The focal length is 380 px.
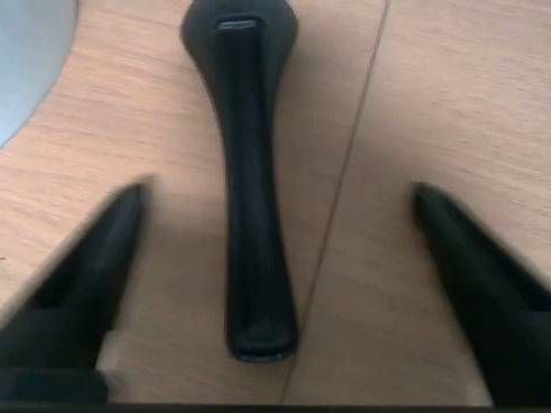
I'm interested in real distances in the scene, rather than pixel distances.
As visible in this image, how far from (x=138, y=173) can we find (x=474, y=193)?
0.124m

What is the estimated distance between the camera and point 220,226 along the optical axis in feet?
0.444

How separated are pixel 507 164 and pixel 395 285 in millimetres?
62

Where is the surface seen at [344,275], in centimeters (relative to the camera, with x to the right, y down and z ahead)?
(2.4, 2.4, 13.3)

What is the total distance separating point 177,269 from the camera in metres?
0.132

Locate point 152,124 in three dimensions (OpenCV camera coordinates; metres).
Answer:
(-0.048, -0.032, 0.144)

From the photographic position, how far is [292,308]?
12.6cm

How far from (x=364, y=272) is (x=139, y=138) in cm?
9.8

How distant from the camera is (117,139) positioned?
0.467 ft

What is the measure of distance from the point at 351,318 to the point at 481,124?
8.7 cm

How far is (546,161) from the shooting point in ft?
0.471

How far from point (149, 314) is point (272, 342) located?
44 mm

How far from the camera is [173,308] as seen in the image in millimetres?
129

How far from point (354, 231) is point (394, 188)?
0.071 feet

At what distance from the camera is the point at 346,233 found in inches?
5.39

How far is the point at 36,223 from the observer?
0.442 ft

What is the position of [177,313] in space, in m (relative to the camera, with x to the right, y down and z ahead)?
(-0.034, 0.037, 0.128)

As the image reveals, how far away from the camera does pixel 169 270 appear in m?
0.132
